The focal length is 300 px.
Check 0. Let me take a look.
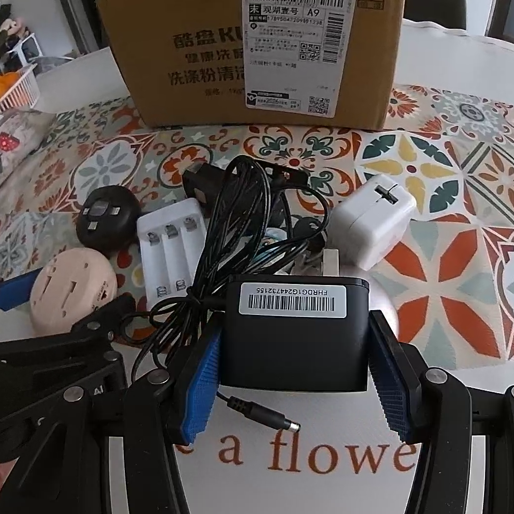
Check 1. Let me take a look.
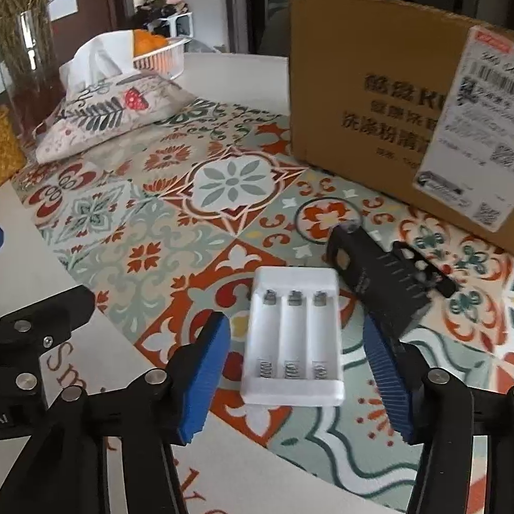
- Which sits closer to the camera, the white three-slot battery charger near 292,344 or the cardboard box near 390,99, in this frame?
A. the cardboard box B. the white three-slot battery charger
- B
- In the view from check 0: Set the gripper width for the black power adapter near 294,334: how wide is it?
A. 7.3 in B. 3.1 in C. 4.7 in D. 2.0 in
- D
